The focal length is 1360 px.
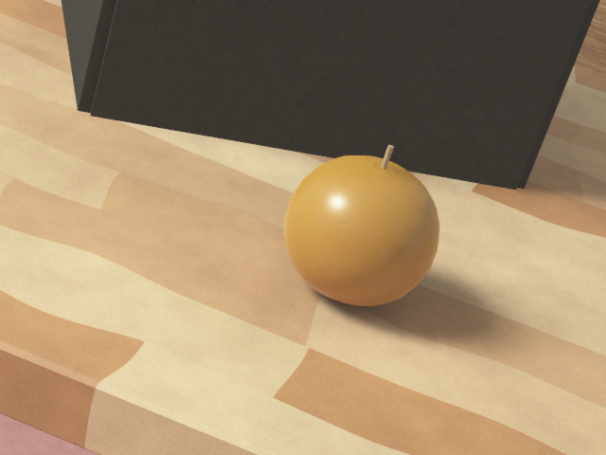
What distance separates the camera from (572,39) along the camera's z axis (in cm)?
71.1

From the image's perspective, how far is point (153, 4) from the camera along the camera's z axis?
2.146ft

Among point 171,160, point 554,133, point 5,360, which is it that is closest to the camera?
point 5,360

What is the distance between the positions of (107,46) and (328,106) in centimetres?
11.8

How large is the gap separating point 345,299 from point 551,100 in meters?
0.221

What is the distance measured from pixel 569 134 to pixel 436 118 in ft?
0.560

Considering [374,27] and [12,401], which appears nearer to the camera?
[12,401]

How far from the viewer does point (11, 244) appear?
0.548 m

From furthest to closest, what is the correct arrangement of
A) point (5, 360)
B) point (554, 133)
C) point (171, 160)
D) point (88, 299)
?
point (554, 133) > point (171, 160) > point (88, 299) > point (5, 360)

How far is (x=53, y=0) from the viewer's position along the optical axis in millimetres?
804

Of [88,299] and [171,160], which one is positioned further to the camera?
[171,160]

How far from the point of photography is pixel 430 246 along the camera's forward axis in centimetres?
56.3

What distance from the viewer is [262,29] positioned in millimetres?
672

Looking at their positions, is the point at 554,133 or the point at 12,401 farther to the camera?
the point at 554,133

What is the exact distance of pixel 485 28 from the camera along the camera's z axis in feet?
2.287

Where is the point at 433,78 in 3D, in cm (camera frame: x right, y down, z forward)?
(6.8, -7.7, 70.5)

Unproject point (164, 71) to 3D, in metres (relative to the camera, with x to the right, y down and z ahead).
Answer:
(-0.069, -0.077, 0.673)

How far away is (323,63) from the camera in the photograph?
2.258ft

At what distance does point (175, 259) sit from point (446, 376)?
0.124m

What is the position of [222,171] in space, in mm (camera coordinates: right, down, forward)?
(-39, -28, 664)

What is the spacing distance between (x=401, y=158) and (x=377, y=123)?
2.6 centimetres

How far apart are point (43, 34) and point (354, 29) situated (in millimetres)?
184

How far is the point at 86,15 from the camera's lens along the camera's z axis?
0.696 meters
